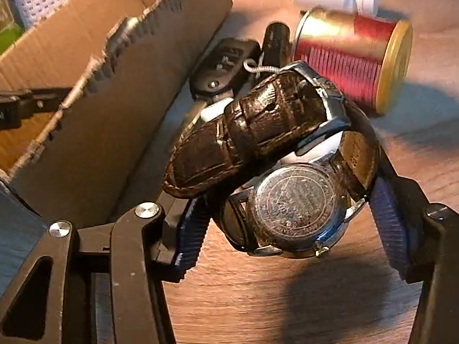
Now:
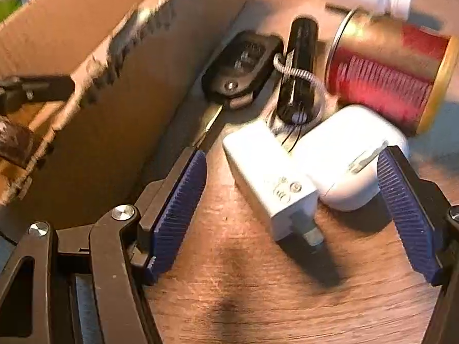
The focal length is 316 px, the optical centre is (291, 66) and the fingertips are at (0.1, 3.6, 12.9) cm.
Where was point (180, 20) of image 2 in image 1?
[164, 30]
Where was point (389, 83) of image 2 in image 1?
[344, 67]
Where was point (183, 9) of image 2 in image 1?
[167, 21]
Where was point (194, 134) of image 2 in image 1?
[184, 127]
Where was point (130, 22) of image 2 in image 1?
[121, 28]
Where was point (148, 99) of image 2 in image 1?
[141, 96]
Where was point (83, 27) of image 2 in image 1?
[83, 46]
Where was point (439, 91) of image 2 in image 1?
[389, 69]
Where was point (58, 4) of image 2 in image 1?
[60, 27]
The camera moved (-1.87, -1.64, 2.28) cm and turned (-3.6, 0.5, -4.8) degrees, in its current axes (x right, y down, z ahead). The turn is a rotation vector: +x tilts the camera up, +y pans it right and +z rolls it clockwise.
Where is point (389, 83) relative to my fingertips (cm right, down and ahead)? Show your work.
Match in image 1: (344, 67)
Lens distortion: small
With the camera's turn undone = (344, 67) rotated by (3.6, -0.5, 4.8) degrees = (342, 51)
Parallax in x = 342 - 389 = -47 px
Pixels from centre = 342 - 291 = 51 px
Depth = (focal length * move right - pixels from centre * move ahead) / parallax = (316 * (-1.87) - 51 * 2.28) / (-47) = (-590.92 - 116.28) / (-47) = -707.2 / (-47) = 15.0 cm
Right of the camera = (x - centre x) * depth / focal length = (389 - 291) * 15.0 / 316 = 4.7 cm
Down from the camera = (y - centre y) * depth / focal length = (83 - 66) * 15.0 / 316 = 0.8 cm
Offset = (right, down, depth) - fingertips = (4.7, 0.8, 15.0) - (0.1, 3.6, 12.9) = (4.6, -2.8, 2.1) cm
Is that point where the fingertips would close? no
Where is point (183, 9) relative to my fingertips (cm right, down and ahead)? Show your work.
Match in image 1: (167, 21)
Lens distortion: too large to triangulate
Depth ≈ 15.8 cm
Right of the camera ≈ -5.7 cm
Down from the camera ≈ -3.0 cm
Offset = (right, down, depth) - fingertips = (-5.7, -3.0, 15.8) - (0.1, 3.6, 12.9) = (-5.8, -6.6, 2.9) cm
Is that point where the fingertips would close? no
